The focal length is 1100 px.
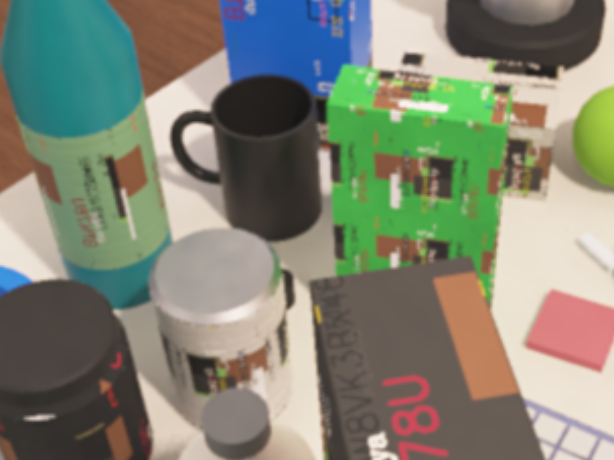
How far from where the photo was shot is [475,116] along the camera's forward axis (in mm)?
582

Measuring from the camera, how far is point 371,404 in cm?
31.0

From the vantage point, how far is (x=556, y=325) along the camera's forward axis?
70.2 cm

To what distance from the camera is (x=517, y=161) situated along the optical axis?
775 mm

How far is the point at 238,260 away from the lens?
0.617 metres

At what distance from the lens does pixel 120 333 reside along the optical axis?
0.600 meters

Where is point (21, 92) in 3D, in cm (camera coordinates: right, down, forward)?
(-16.0, -7.7, 62.5)

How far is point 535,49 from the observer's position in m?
0.877

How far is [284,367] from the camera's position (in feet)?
2.140

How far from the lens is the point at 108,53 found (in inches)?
24.40
